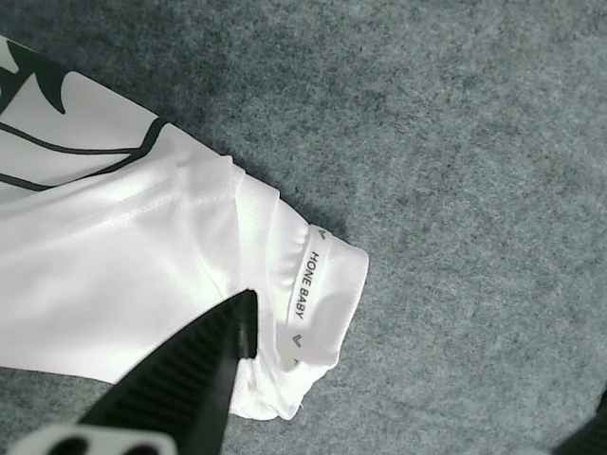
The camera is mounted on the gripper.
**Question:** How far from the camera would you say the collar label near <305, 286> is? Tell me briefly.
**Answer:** I'd say 18.1 cm.

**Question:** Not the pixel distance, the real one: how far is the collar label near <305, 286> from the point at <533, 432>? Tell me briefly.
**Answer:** It comes to 16.3 cm.

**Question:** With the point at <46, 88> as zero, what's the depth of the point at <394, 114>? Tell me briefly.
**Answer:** The point at <394, 114> is 3.7 cm farther back.

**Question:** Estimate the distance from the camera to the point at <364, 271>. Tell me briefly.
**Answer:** That's 18.2 cm.

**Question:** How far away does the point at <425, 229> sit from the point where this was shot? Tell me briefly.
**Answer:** Depth: 21.0 cm.

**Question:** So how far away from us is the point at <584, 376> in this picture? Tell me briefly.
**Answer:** That's 23.5 cm.

